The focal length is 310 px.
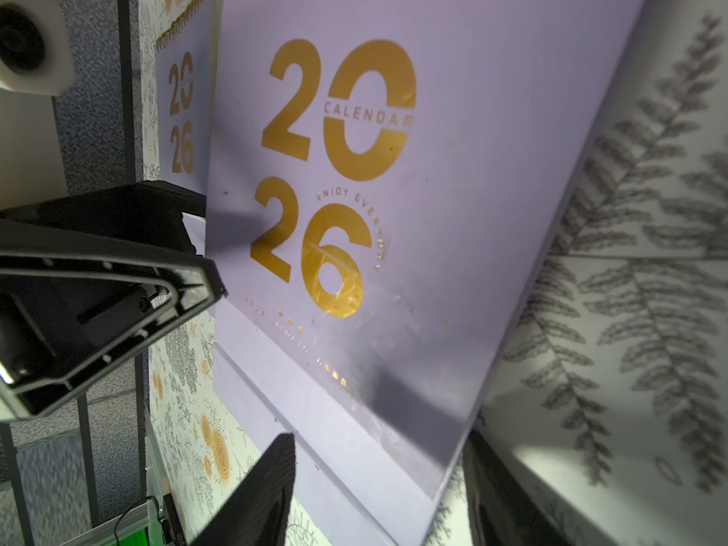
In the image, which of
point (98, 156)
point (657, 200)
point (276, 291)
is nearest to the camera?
point (657, 200)

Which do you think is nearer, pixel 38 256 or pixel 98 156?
pixel 38 256

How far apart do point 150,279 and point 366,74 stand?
103 mm

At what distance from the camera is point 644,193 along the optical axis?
6.1 centimetres

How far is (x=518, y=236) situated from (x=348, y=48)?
0.073 m

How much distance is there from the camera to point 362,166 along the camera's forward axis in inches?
3.71

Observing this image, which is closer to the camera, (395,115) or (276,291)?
(395,115)

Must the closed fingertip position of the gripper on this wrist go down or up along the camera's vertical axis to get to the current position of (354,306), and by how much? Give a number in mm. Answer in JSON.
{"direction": "up", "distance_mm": 40}

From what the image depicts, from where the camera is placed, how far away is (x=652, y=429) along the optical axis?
63mm

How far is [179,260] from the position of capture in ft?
0.380

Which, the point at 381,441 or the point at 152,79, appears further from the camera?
the point at 152,79

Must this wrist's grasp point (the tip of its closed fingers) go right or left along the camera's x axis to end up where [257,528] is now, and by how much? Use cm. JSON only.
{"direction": "left", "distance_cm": 2.8}

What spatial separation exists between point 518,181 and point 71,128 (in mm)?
629

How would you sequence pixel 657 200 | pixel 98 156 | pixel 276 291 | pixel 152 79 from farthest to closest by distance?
pixel 98 156 > pixel 152 79 > pixel 276 291 > pixel 657 200

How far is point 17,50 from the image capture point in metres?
0.125

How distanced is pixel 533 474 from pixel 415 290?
56 mm

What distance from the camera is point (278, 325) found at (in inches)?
5.69

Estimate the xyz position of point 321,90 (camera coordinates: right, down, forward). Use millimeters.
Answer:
(-14, -57, 103)

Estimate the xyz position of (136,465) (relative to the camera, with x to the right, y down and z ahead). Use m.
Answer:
(-0.507, 0.401, 0.693)

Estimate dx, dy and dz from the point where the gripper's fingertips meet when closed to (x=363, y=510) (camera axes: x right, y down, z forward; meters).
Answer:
(-0.003, 0.044, 0.037)

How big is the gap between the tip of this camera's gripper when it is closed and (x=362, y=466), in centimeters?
3.9

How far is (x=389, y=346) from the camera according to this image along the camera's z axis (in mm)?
98

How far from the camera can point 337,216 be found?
104 millimetres

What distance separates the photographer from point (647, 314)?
62 millimetres

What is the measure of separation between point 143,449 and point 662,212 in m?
0.919

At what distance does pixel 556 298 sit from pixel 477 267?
0.068 ft

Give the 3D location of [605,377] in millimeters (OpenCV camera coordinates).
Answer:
(56, 22, 68)
